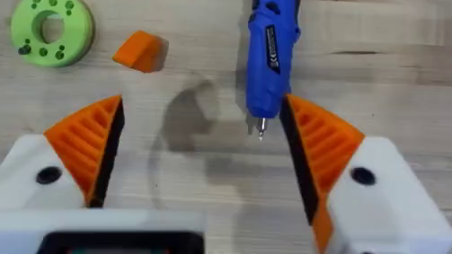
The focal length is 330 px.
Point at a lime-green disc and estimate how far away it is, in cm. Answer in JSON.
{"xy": [45, 3], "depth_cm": 36.7}
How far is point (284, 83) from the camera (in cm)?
33.6
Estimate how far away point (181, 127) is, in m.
0.380
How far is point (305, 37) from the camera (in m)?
0.376
